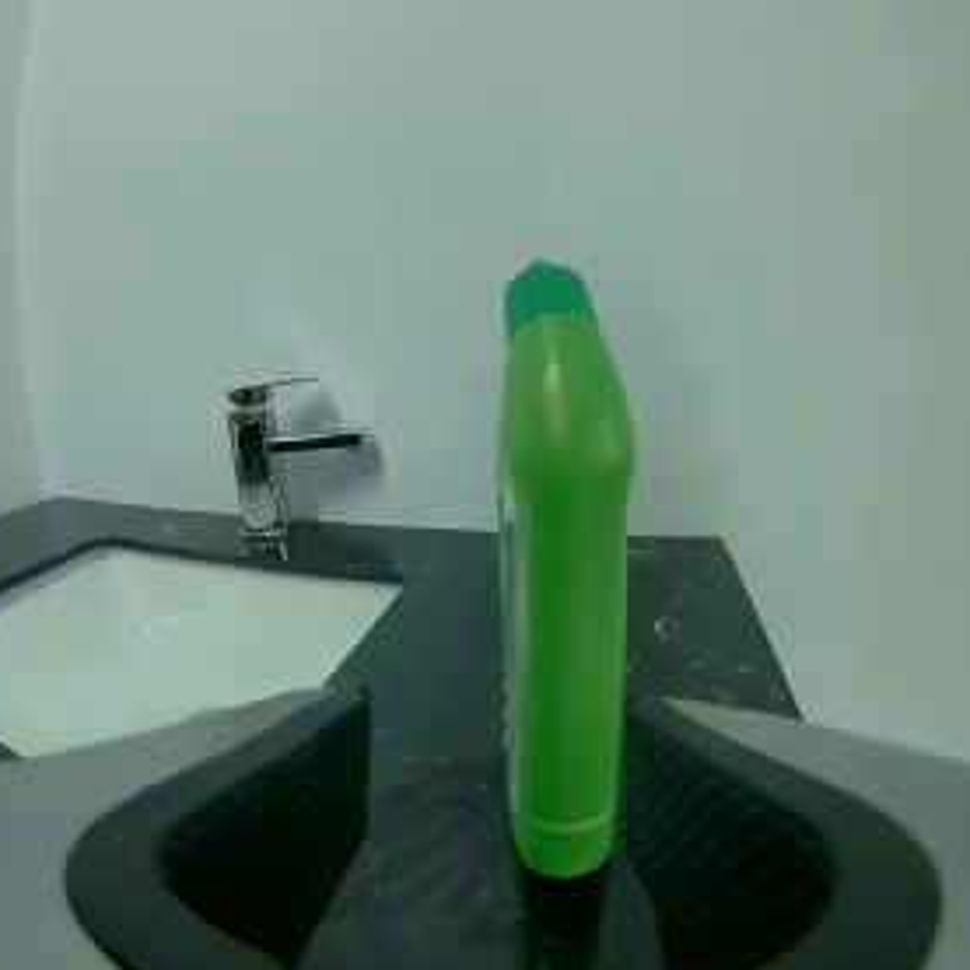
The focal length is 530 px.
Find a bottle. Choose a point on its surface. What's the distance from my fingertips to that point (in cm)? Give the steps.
Where the fingertips would meet: at (476, 691), depth ~ 10.7 cm
Bottle: at (562, 569), depth ~ 15.0 cm
Ahead = object depth - fingertip depth = 15.0 - 10.7 = 4.3 cm
Right of the fingertips ~ 2.2 cm
Down from the fingertips ~ -1.7 cm
Distance = sqrt(ahead**2 + right**2 + down**2) = sqrt(4.3**2 + 2.2**2 + (-1.7)**2) = 5.1 cm
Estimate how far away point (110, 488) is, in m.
0.677
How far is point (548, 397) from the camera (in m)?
0.148
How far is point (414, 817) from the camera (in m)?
0.207
